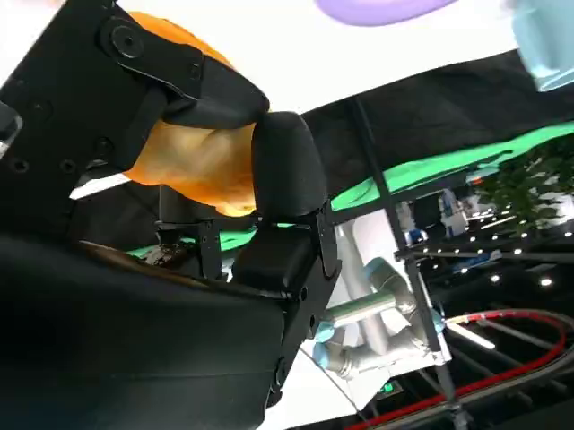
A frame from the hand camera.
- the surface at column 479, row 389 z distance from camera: 3.64 m
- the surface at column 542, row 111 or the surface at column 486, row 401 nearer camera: the surface at column 542, row 111
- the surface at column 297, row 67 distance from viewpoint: 0.35 m
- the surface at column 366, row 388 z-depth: 1.81 m
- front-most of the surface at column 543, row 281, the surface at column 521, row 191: the surface at column 521, row 191
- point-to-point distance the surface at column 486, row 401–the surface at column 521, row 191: 2.35 m
